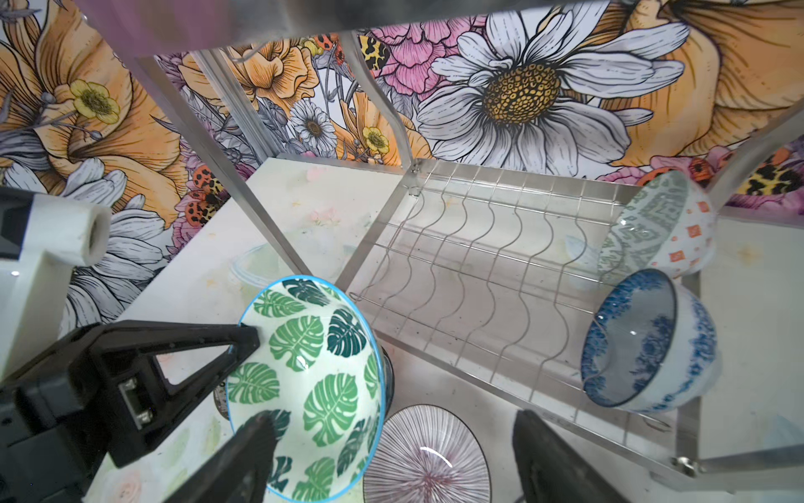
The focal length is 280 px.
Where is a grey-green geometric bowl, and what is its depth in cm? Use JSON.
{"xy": [648, 222], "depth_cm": 32.2}
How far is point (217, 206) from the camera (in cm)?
71.3
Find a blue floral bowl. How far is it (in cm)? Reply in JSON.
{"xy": [630, 338], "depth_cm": 27.9}
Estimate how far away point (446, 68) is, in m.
0.42
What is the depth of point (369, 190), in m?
0.57
